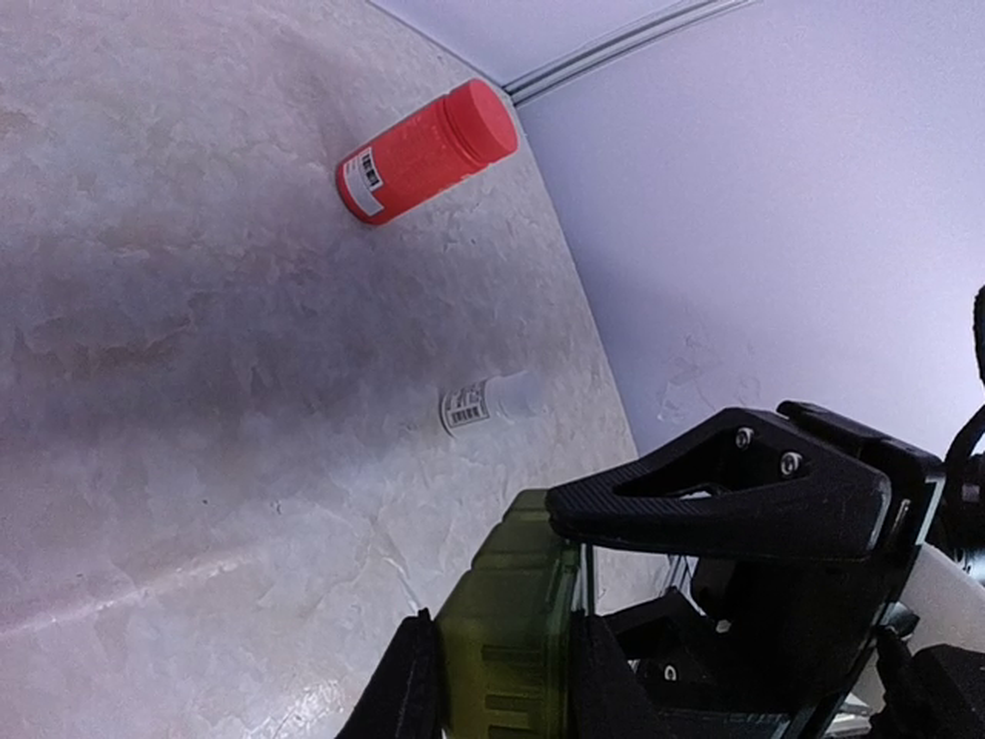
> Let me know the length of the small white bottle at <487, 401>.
Judging from the image, the small white bottle at <487, 401> is about 6.7 cm long.
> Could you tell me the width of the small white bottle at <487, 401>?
The small white bottle at <487, 401> is approximately 2.7 cm in width.
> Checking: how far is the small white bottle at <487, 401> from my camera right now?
The small white bottle at <487, 401> appears at a camera distance of 33.3 cm.
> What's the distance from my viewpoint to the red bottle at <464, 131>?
The range from the camera to the red bottle at <464, 131> is 28.2 cm.
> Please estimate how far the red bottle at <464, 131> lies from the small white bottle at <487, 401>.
Straight-line distance, the red bottle at <464, 131> to the small white bottle at <487, 401>: 16.0 cm.
